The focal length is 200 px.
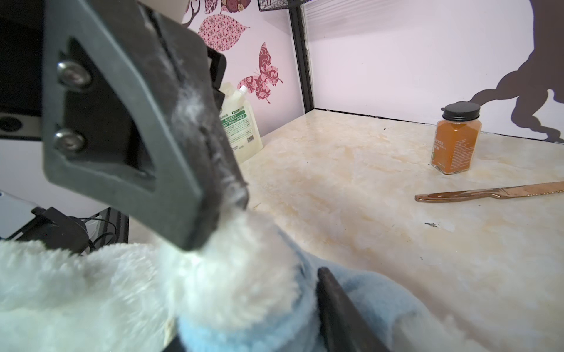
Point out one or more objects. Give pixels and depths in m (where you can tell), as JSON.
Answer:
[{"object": "light blue fleece shirt", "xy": [381, 304]}, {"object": "small clear glass jar", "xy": [456, 138]}, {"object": "copper-coloured table knife", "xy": [488, 194], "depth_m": 0.293}]

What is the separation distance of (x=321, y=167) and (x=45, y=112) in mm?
441

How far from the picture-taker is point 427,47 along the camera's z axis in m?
0.472

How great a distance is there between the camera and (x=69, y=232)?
0.271m

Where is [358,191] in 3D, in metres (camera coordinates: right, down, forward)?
(0.159, 0.043, 0.370)

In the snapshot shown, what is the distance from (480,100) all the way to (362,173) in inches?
12.22

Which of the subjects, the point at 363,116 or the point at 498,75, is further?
the point at 363,116

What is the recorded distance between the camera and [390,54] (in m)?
0.541

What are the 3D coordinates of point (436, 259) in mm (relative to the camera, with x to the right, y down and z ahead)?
(201, 107, 244)

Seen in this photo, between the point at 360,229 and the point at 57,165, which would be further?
the point at 360,229

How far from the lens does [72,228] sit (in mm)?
275

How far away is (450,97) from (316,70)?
43.7 cm

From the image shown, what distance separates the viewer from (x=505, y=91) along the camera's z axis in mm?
401

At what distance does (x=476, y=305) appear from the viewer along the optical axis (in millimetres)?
201

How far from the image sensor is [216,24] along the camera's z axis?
59.3 cm

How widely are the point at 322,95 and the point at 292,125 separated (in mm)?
189

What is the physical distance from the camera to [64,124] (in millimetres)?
64

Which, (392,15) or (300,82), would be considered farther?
(300,82)
